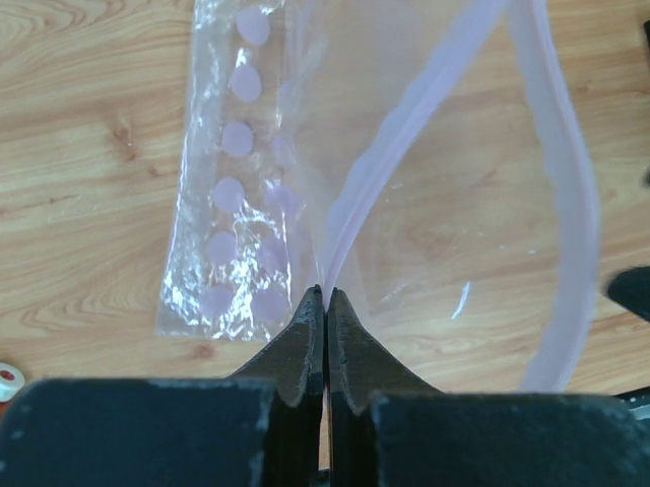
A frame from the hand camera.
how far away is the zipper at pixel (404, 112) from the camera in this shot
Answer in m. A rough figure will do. It's roughly 0.34 m from the lens.
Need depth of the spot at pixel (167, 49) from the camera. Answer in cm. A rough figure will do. Its depth is about 33 cm.
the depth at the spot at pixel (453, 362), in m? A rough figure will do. Approximately 0.35 m.
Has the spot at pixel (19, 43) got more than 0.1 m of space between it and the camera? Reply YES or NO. YES
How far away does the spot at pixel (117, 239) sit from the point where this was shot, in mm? 328 mm.
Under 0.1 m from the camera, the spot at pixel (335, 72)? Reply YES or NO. NO
